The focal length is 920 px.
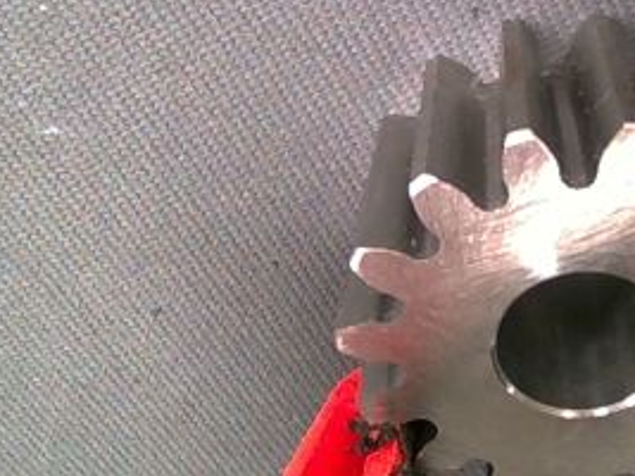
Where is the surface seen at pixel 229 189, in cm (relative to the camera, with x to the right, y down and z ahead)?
(-0.9, -0.6, 10.4)

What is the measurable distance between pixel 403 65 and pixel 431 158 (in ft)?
0.08

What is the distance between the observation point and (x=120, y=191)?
10.6 centimetres

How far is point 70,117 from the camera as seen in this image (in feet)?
0.34

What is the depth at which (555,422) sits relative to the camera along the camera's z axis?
0.260ft

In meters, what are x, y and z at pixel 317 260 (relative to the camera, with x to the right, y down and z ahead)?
(0.000, 0.002, 0.108)

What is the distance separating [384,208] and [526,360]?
0.02 metres

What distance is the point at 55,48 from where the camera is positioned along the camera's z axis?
0.322ft

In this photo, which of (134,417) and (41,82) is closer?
(41,82)

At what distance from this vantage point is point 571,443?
0.08 metres

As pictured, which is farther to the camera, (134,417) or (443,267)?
(134,417)

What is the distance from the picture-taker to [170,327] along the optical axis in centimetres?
11.5

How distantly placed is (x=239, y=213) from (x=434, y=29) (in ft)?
0.10

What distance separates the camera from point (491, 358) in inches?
3.01

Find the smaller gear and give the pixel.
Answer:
(583,291)

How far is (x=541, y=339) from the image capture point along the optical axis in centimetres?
8.4

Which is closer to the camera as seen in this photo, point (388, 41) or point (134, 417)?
point (388, 41)
